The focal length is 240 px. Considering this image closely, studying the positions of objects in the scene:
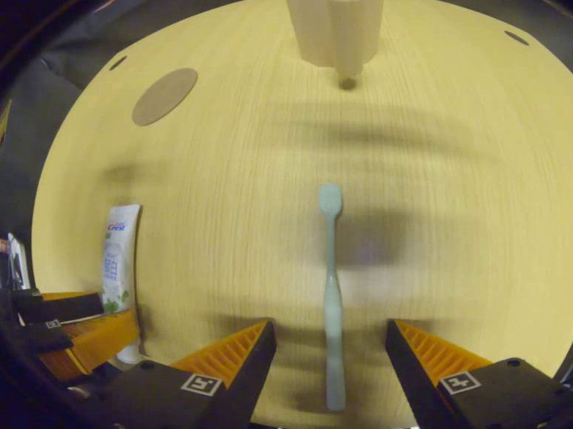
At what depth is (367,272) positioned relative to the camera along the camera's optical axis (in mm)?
140

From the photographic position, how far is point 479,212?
0.128 meters

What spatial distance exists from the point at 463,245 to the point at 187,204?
0.675ft

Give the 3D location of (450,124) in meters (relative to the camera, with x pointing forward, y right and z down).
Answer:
(0.144, 0.125, -0.084)

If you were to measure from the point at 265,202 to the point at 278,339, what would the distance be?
0.354 feet

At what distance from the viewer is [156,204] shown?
18.6 centimetres

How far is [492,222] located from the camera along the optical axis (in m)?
0.124

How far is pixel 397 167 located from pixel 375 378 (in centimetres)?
17.3

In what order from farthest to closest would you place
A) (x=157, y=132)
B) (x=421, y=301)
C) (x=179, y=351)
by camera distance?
(x=157, y=132) > (x=179, y=351) > (x=421, y=301)

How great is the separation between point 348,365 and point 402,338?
5.3 centimetres

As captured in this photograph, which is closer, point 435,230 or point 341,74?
point 435,230

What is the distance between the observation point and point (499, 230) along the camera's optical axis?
12.1 centimetres

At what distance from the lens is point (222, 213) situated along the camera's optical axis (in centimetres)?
17.0

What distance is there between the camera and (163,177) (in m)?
0.190

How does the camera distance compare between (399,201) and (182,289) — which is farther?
(182,289)

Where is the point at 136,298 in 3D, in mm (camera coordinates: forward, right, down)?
(177, -144, 84)

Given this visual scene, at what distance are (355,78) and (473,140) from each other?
0.381 ft

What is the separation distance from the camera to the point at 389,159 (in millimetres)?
151

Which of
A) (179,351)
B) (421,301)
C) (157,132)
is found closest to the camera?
(421,301)

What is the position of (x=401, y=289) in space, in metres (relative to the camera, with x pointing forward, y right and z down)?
(0.132, 0.072, 0.054)

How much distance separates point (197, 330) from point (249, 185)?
0.133 metres

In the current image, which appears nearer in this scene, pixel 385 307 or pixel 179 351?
pixel 385 307

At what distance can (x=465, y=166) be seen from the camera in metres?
0.136
